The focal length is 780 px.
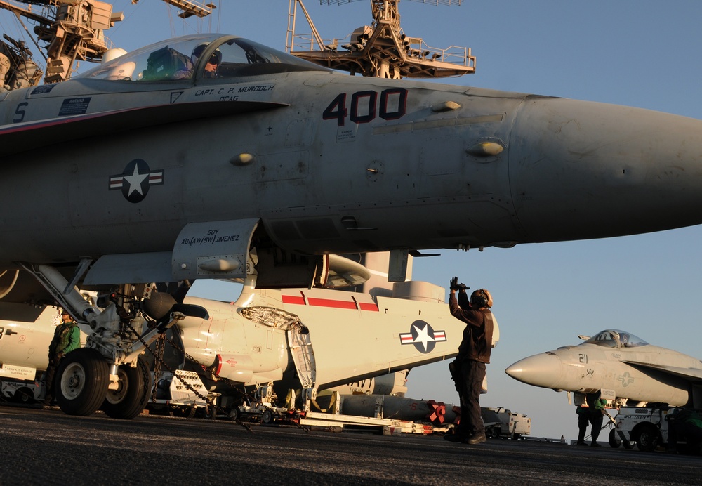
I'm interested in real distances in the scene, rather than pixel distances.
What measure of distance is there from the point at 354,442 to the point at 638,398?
49.2ft

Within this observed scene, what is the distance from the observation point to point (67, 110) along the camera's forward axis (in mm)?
9180

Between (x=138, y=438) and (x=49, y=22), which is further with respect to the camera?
(x=49, y=22)

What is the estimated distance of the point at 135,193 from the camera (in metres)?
8.59

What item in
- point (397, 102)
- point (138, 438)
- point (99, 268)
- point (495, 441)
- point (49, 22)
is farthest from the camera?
point (49, 22)

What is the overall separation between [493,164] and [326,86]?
215cm

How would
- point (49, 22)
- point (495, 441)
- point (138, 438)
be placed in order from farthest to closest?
point (49, 22) > point (495, 441) > point (138, 438)

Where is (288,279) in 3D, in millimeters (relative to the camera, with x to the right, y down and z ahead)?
(-732, 421, 9078)

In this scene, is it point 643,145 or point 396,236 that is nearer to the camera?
point 643,145

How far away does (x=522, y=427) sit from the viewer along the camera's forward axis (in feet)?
84.1

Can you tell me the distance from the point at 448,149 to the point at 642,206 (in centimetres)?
175

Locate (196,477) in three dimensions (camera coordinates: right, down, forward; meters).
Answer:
(-0.68, 1.03, 3.40)

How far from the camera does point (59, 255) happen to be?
370 inches

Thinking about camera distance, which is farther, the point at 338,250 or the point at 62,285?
the point at 62,285

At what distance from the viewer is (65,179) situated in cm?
901

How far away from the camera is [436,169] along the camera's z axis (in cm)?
714

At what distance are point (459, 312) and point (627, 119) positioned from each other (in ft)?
8.34

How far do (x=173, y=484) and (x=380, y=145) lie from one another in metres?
4.77

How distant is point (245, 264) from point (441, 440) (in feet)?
22.5

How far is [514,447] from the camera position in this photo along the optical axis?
12.4 metres

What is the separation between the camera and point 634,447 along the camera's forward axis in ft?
78.0

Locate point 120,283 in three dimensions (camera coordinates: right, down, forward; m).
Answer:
(-2.57, 0.45, 8.68)

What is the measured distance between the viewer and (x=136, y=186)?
8.59 m
